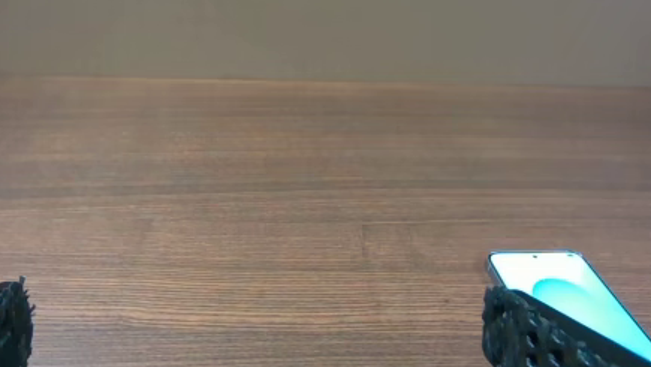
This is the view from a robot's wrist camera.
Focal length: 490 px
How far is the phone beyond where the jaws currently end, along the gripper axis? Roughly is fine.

19 centimetres

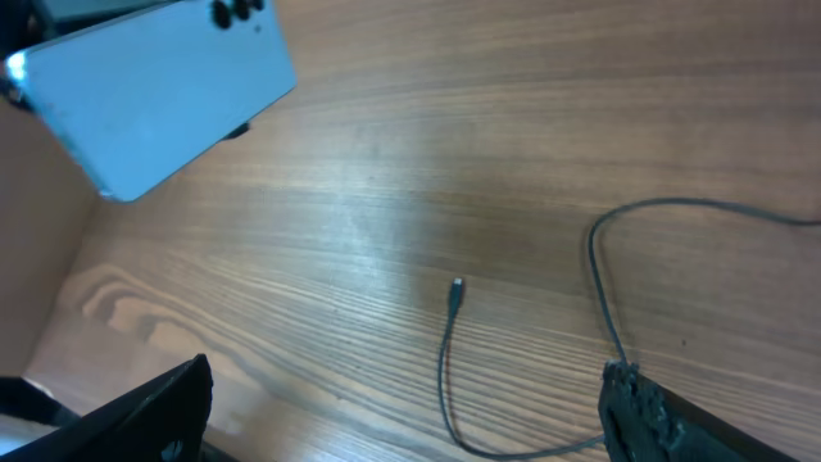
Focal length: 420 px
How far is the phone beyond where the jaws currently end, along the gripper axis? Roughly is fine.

13 centimetres

